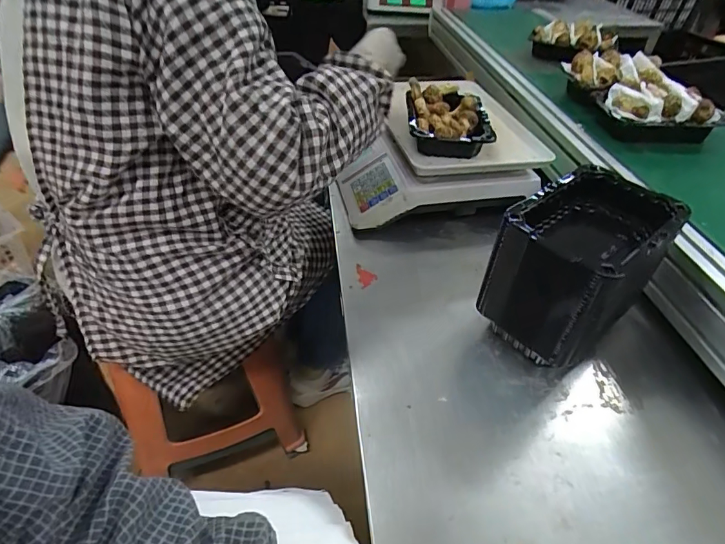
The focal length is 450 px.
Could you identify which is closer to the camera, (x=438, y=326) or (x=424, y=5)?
(x=438, y=326)

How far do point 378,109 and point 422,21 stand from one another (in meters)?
0.825

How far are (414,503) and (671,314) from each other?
38.6 centimetres

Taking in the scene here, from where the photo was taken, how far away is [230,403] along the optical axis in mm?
1052

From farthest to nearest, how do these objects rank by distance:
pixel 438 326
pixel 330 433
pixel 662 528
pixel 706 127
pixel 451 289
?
1. pixel 330 433
2. pixel 706 127
3. pixel 451 289
4. pixel 438 326
5. pixel 662 528

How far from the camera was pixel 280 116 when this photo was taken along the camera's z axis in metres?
0.439

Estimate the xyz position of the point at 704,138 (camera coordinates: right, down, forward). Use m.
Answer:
(0.558, -0.218, 0.740)

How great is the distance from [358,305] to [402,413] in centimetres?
17.2

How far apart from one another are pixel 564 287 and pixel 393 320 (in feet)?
0.685

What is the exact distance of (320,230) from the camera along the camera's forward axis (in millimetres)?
804

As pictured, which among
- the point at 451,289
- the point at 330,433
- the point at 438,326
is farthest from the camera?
the point at 330,433

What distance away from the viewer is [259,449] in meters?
0.996

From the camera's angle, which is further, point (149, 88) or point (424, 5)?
point (424, 5)

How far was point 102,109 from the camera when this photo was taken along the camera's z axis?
1.444ft

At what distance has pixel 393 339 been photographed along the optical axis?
0.562m

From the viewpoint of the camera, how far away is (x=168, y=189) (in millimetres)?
527

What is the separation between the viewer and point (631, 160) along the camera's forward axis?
0.778 meters

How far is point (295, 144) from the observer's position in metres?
0.453

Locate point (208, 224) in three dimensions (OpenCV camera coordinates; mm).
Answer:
(-191, -59, 563)

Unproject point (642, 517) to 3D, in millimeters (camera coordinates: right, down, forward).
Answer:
(259, 227, 420)

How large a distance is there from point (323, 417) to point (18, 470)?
0.861 meters

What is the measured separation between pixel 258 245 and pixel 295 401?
23.55 inches
